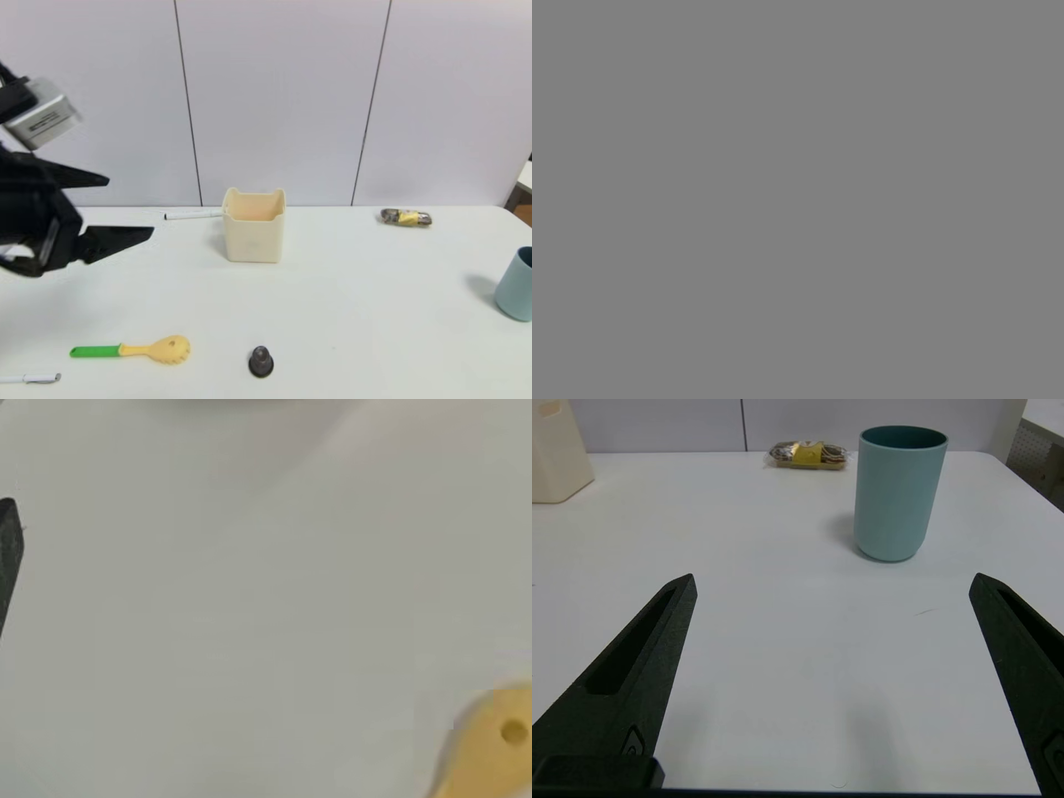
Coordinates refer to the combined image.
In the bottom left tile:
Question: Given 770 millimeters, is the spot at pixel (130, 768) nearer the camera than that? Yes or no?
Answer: yes

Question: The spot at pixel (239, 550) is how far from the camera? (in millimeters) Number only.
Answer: 397

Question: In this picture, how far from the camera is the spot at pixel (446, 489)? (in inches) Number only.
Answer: 14.9

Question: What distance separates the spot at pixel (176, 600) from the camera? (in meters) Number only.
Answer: 0.396

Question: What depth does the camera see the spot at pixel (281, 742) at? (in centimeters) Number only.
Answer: 36.0

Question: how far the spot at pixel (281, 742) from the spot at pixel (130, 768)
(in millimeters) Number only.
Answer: 72

